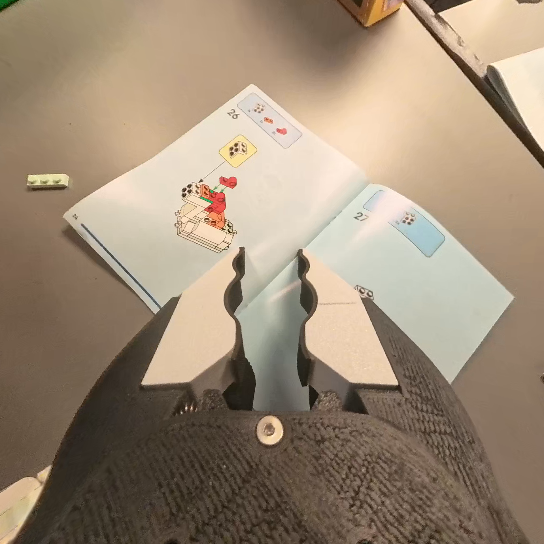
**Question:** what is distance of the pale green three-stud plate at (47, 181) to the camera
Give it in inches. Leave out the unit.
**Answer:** 6.2

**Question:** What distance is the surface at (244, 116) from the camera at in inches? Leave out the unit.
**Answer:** 7.0

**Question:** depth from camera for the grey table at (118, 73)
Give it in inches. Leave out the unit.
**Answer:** 7.2

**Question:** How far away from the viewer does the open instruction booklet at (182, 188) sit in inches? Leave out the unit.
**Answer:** 6.4

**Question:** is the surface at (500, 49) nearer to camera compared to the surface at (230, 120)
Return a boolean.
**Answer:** false

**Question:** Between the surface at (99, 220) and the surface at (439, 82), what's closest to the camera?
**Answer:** surface at (99, 220)

